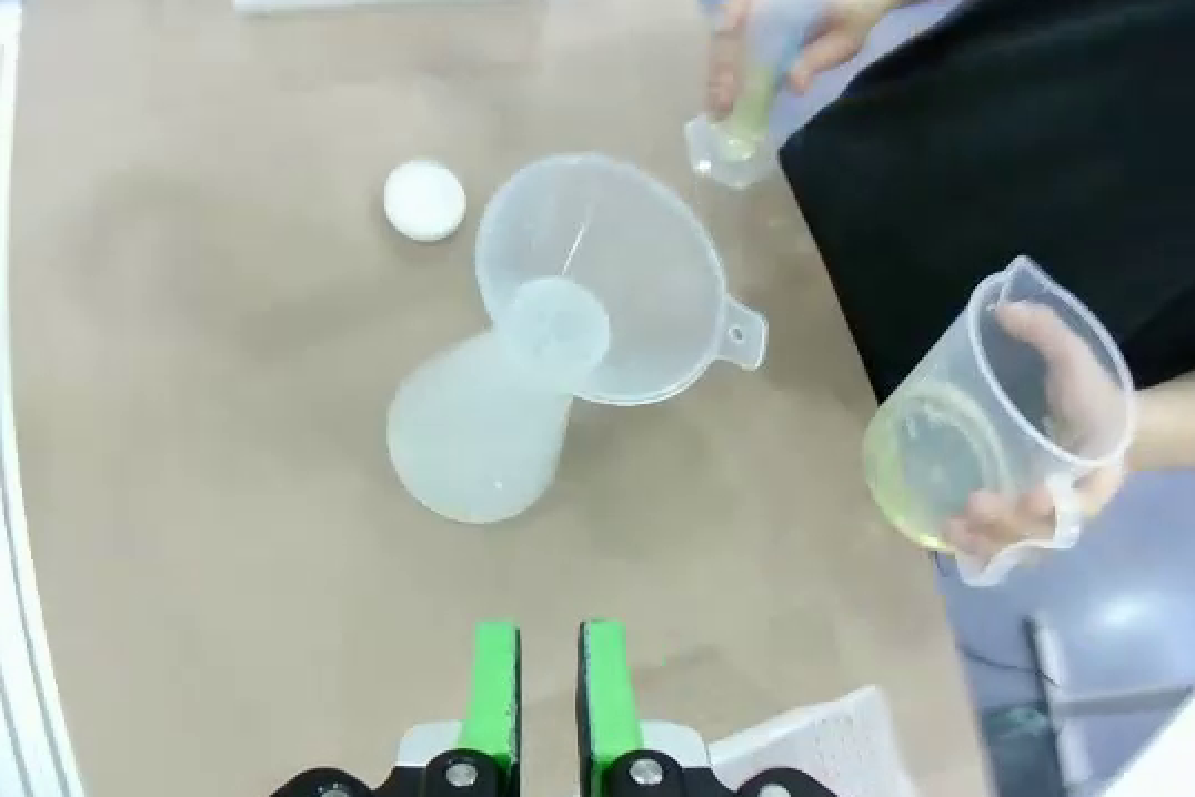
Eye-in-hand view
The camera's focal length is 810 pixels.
Jaw opening for the white round cap seen at <423, 196> in centimeters? Format: JSON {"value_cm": 5.4}
How far back from the lens is the white round cap seen at <423, 196> in centimeters? Format: JSON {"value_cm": 51.4}
